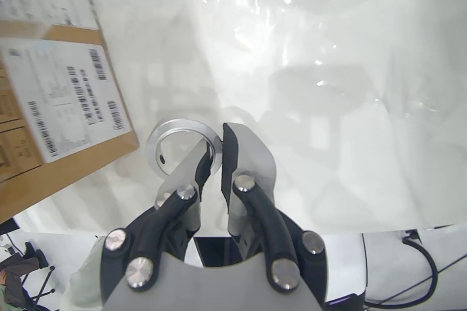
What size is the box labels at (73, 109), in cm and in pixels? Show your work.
Physical size: about 10.0 cm
Edges: (46, 39), (88, 147)
Apparent size = sqrt((88 - 46)^2 + (147 - 39)^2) = 116 px
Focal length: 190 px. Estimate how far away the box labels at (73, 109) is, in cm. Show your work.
Distance = focal length * physical size / apparent size = 190 * 10.0 / 116 = 16.4 cm
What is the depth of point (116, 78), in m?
0.229
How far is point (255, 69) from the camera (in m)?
0.168
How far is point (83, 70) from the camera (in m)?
0.189
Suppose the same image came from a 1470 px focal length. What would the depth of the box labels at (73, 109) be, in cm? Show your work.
Distance = focal length * physical size / apparent size = 1470 * 10.0 / 116 = 126.7 cm
